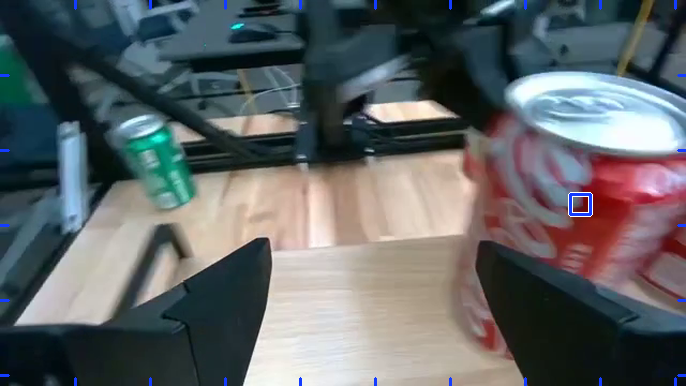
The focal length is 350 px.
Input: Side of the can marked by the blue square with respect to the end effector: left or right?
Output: right
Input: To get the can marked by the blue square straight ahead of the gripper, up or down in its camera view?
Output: up
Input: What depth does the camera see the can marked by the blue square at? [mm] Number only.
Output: 105
